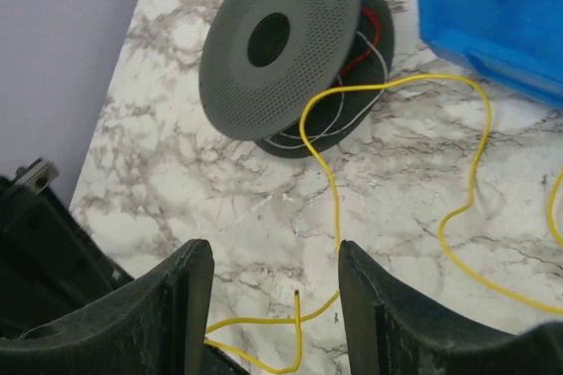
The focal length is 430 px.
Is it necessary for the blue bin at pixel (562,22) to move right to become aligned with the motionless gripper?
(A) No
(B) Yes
A

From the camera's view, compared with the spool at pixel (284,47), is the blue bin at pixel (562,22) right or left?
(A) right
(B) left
A

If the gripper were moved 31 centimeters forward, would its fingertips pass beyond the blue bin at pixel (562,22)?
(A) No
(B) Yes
B

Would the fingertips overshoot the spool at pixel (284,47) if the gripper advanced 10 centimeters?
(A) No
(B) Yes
A

